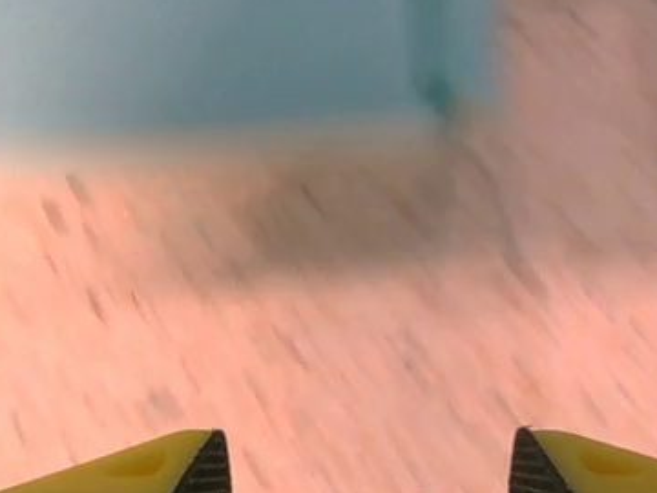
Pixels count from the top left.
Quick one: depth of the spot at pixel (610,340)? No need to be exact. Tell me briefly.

Estimated at 125 millimetres.

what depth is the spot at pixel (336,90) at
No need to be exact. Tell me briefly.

Close to 82 millimetres.

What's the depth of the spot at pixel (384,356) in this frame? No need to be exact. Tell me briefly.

I'd estimate 128 millimetres.

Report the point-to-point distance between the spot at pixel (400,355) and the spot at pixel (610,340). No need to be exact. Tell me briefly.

Straight line: 37 millimetres.

